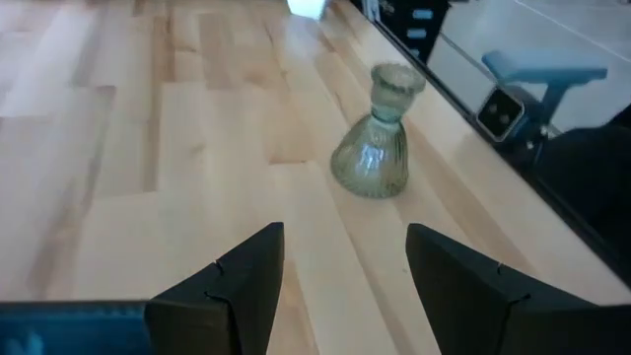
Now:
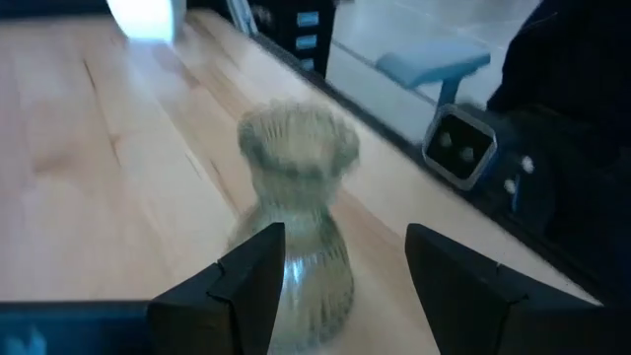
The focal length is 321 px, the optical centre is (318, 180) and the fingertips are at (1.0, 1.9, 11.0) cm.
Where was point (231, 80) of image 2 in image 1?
[354, 50]
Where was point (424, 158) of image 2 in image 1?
[477, 121]
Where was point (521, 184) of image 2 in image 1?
[542, 147]
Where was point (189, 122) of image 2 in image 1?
[326, 71]
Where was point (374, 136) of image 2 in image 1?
[450, 106]
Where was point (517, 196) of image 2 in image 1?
[538, 156]
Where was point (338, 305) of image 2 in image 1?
[398, 182]
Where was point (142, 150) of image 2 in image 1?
[298, 81]
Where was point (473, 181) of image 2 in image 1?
[504, 137]
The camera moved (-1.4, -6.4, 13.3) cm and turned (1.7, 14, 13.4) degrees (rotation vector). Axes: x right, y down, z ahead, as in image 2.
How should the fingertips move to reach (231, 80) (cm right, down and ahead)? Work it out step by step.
In image 1: (354, 50)
Lens distortion: small
With the camera's turn undone = (354, 50) rotated by (-1.7, -14, -13.4) degrees = (246, 64)
Disparity in y = 64 - 80 = -16 px
Pixels from centre = 64 - 180 = -116 px
Depth = (focal length * move down - pixels from centre * move ahead) / disparity = (321 * (-6.4) - (-116) * 13.3) / (-16) = (-2054.4 - (-1542.8)) / (-16) = -511.6 / (-16) = 32.0 cm
Right of the camera = (x - centre x) * depth / focal length = (231 - 318) * 32.0 / 321 = -8.7 cm
Down from the camera = (y - centre y) * depth / focal length = (80 - 180) * 32.0 / 321 = -10.0 cm
From the fingertips = (right, down, depth) - fingertips = (-8.7, -10.0, 32.0) - (1.0, 1.9, 11.0) = (-9.7, -11.9, 21.0) cm
Between the fingers? no
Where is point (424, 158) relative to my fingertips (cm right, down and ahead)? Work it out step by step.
In image 1: (477, 121)
Lens distortion: small
With the camera's turn undone = (477, 121) rotated by (-1.7, -14, -13.4) degrees = (373, 111)
Disparity in x = 373 - 424 = -51 px
Pixels from centre = 373 - 318 = 55 px
Depth = (focal length * move right - pixels from centre * move ahead) / disparity = (321 * (-1.4) - 55 * 13.3) / (-51) = (-449.4 - 731.5) / (-51) = -1180.9 / (-51) = 23.2 cm
Right of the camera = (x - centre x) * depth / focal length = (424 - 318) * 23.2 / 321 = 7.7 cm
Down from the camera = (y - centre y) * depth / focal length = (158 - 180) * 23.2 / 321 = -1.6 cm
From the fingertips = (right, down, depth) - fingertips = (7.7, -1.6, 23.2) - (1.0, 1.9, 11.0) = (6.7, -3.5, 12.2) cm
Between the fingers? no
